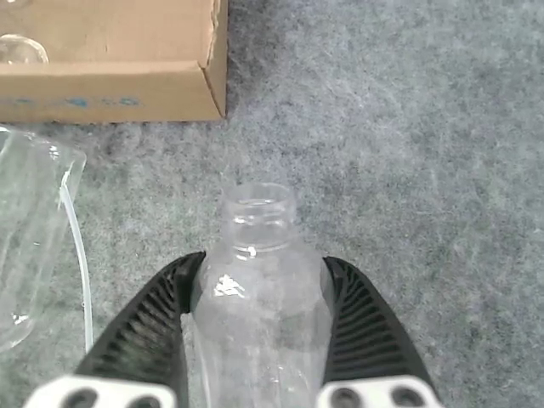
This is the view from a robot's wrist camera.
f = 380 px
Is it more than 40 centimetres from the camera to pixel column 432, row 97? nope
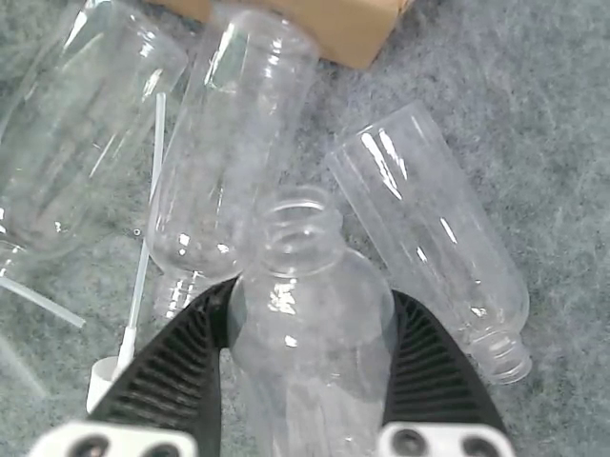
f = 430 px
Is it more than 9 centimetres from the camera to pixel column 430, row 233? yep
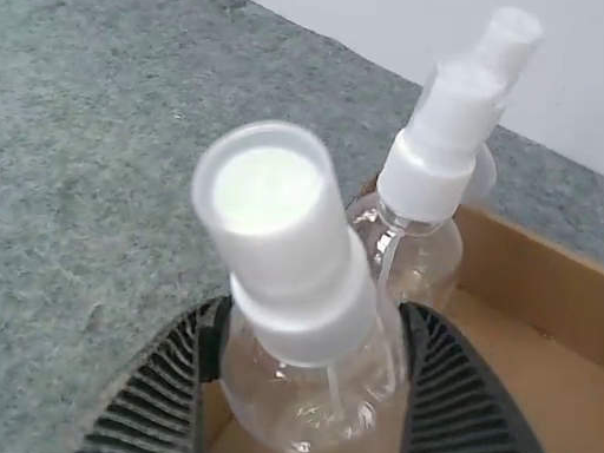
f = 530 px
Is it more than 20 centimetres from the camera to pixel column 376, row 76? yep
